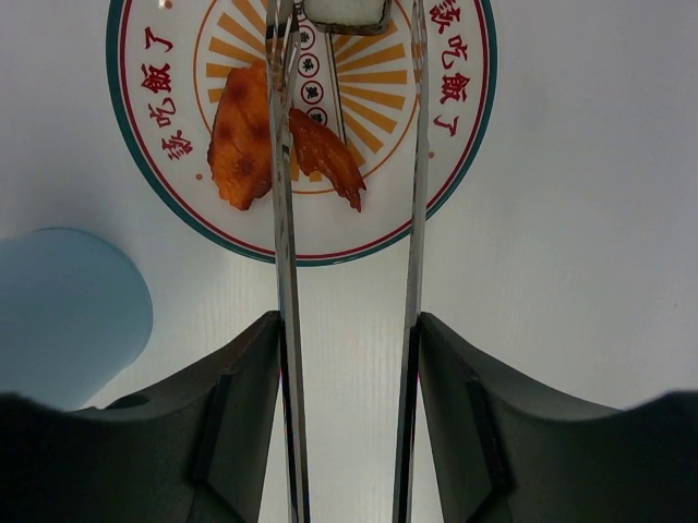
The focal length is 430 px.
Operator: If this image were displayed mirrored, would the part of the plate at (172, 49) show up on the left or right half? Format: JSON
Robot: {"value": "right"}
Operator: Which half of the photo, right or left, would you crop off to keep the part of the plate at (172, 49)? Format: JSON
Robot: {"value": "right"}
